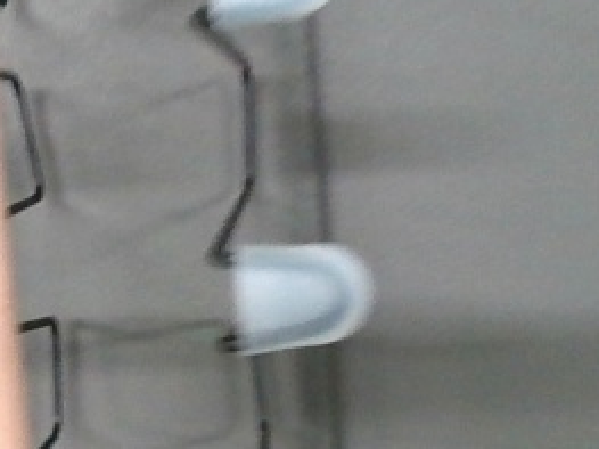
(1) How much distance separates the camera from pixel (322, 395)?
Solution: roughly 326 millimeters
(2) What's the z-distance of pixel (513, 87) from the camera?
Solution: roughly 321 millimeters
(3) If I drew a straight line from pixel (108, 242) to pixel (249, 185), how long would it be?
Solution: roughly 56 millimeters
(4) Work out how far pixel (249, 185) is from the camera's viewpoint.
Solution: roughly 317 millimeters
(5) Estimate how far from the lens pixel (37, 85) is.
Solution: roughly 318 millimeters
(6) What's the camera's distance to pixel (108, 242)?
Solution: roughly 321 millimeters
